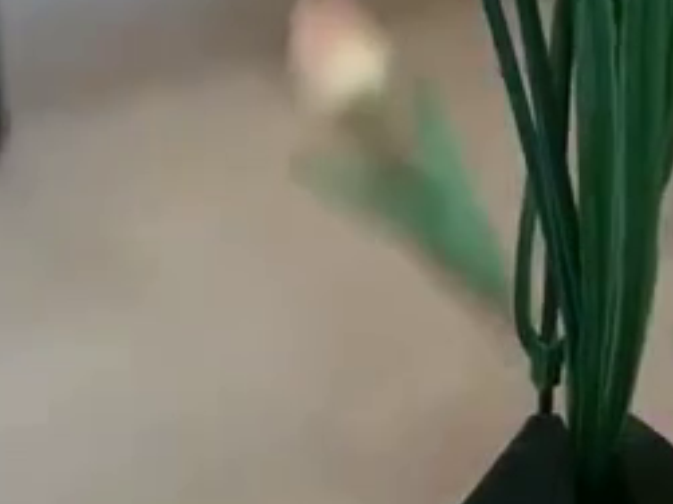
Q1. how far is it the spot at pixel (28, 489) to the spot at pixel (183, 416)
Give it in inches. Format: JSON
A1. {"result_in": 1.8}

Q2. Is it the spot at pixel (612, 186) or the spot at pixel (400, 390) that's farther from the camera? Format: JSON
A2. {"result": "spot at pixel (400, 390)"}

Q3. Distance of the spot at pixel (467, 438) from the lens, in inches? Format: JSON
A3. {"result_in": 11.1}

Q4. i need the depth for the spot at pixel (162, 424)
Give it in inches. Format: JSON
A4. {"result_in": 10.4}

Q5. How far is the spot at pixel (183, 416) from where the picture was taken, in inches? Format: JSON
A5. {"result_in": 10.5}

